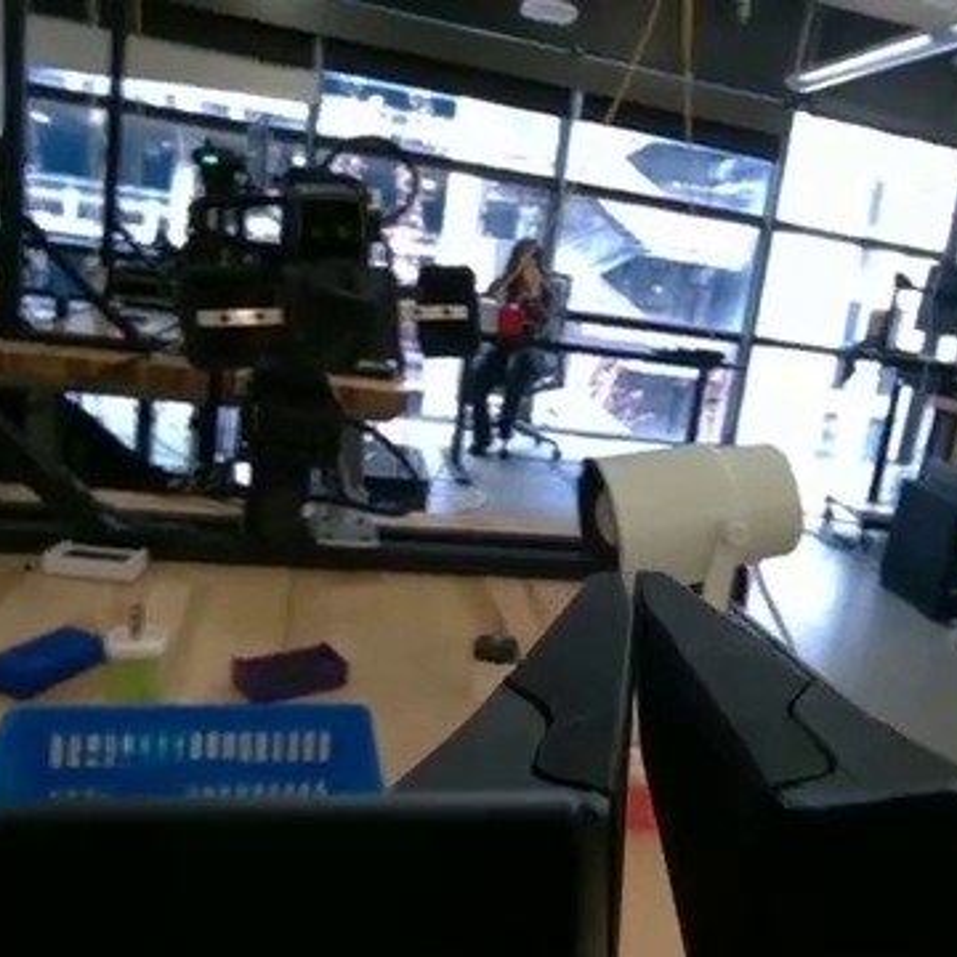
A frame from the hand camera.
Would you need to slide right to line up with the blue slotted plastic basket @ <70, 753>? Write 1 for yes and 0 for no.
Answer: 0
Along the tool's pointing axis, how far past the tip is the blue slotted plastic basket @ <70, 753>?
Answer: 8.2 inches
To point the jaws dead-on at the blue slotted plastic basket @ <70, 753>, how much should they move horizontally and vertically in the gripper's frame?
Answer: 8.9 inches to the left and 7.5 inches down
